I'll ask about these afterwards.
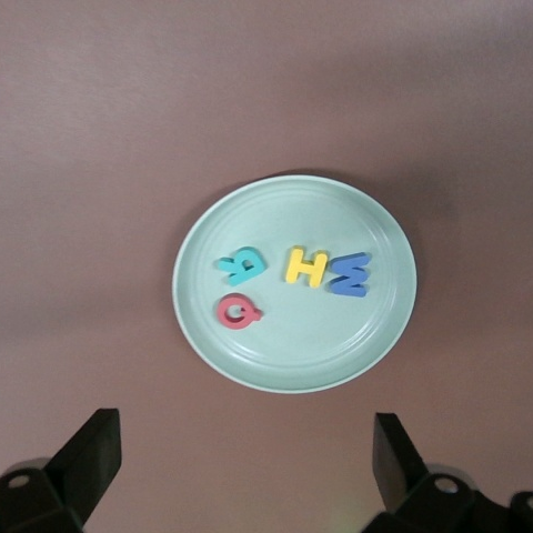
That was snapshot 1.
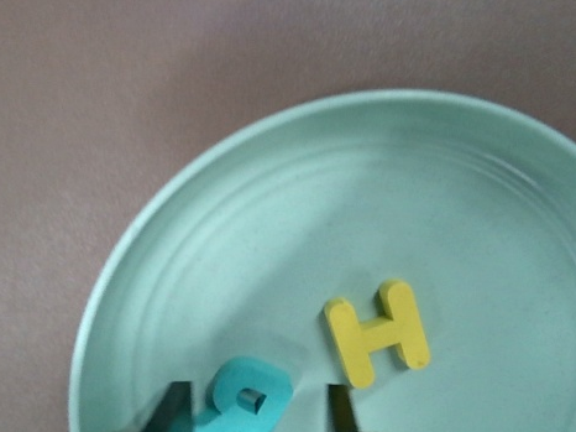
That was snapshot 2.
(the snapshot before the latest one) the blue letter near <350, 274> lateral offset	0.073 meters to the right
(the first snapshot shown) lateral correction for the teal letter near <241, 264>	0.018 meters to the left
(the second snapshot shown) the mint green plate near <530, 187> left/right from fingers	0.091 meters to the right
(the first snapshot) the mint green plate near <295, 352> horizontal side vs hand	right
